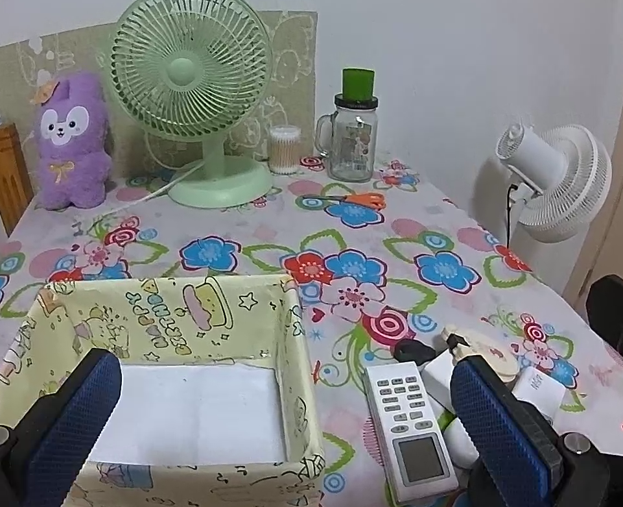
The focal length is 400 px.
Of the point at (533, 39) and the point at (246, 453), nearest the camera position is the point at (246, 453).
The estimated depth of the point at (227, 98) from the camera is 46.2 centimeters.
As for the point at (402, 345) and the point at (329, 176), the farther away is the point at (329, 176).
